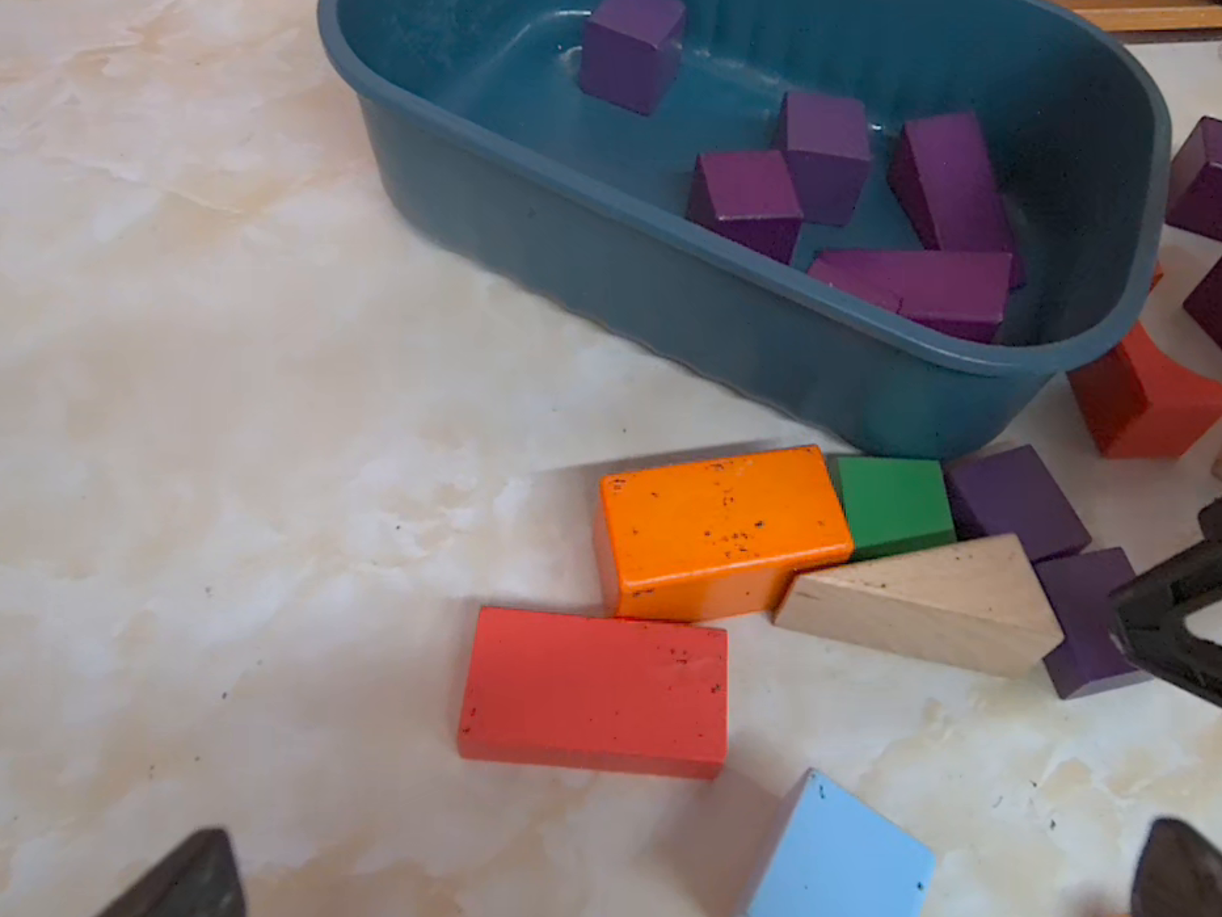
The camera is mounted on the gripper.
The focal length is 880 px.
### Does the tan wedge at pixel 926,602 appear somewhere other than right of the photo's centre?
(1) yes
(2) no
2

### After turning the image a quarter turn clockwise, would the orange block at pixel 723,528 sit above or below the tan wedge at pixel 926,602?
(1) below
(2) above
2

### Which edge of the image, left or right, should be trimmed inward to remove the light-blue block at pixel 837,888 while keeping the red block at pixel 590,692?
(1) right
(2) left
1

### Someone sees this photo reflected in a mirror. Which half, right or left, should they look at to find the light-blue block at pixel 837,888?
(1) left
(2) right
1

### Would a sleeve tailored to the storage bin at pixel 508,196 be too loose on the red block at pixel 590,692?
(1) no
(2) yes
2

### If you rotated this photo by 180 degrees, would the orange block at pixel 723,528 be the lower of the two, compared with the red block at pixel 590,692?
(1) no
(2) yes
2

